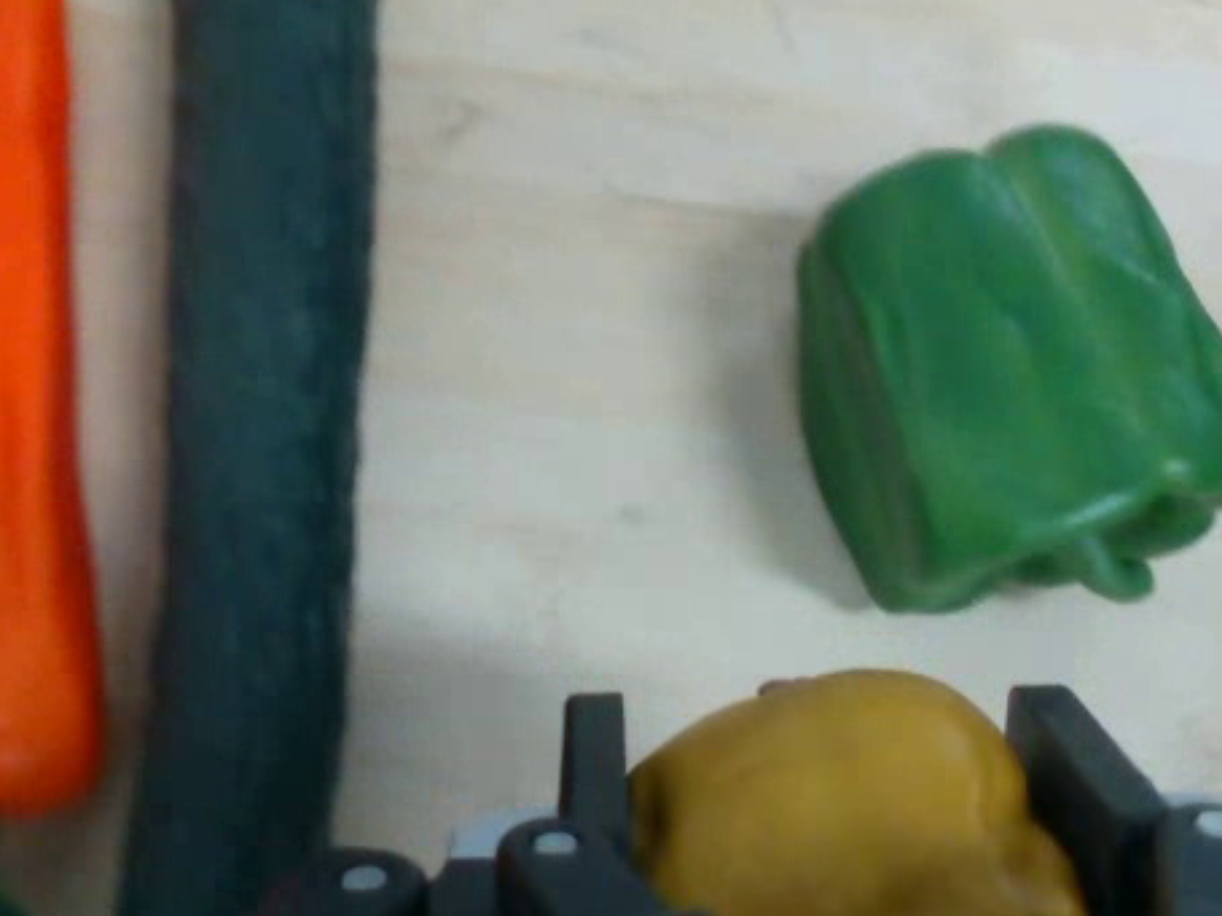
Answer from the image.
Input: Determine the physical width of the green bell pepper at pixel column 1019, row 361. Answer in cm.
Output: about 7.6 cm
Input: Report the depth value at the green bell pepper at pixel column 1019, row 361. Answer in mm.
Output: about 277 mm
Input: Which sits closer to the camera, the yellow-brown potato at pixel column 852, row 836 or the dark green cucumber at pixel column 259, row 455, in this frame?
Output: the yellow-brown potato
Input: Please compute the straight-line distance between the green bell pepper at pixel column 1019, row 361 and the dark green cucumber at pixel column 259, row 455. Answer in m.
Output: about 0.130 m
